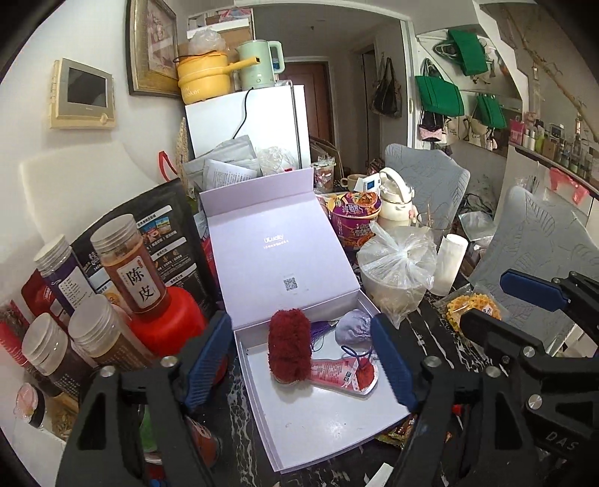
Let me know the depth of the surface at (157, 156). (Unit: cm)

63.7 cm

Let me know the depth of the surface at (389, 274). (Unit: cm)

35.2 cm

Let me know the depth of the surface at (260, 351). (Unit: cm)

35.6 cm

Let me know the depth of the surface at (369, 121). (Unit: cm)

257.2 cm

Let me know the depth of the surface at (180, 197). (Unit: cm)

31.1 cm

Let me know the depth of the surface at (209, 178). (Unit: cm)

51.6 cm

